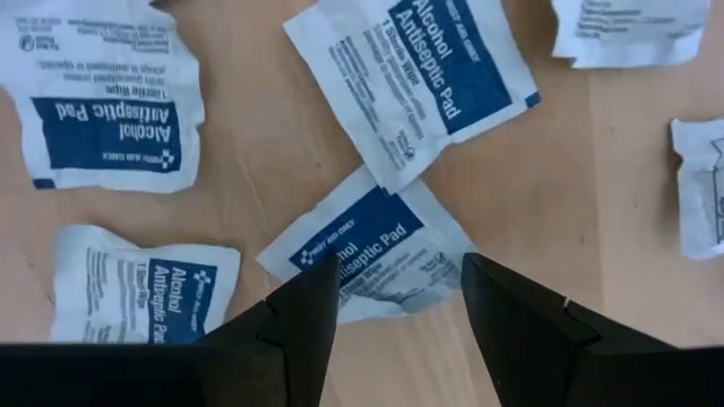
<question>Would the gripper need to travel left to come in line with the packet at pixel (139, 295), which stays still? Format: JSON</question>
<answer>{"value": true}</answer>
<question>For the packet to end up at the white sachet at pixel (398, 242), does it shift right or left? Format: JSON</question>
<answer>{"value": "right"}</answer>
